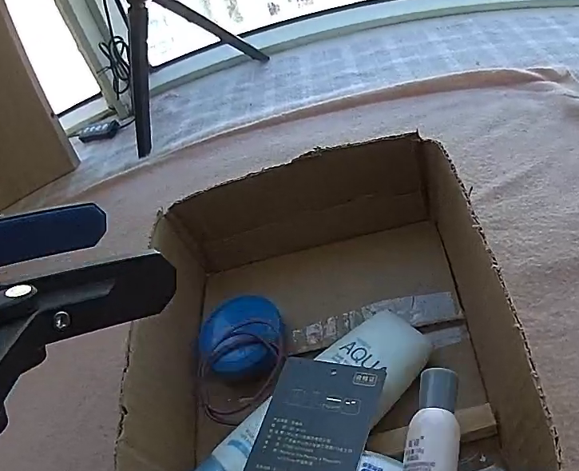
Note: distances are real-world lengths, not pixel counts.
(1) What is the Euclidean distance between the spot at 286,325 and the spot at 506,78?
Solution: About 30.2 centimeters.
(2) What is the range offset of the spot at 275,119 behind the spot at 286,325?
Solution: About 18.0 centimeters.
(3) In three-dimensional space, how far apart are the spot at 275,119 and the spot at 275,60?
Solution: About 15.9 centimeters.
(4) What's the camera depth reading for the spot at 523,349?
Solution: About 15.9 centimeters.
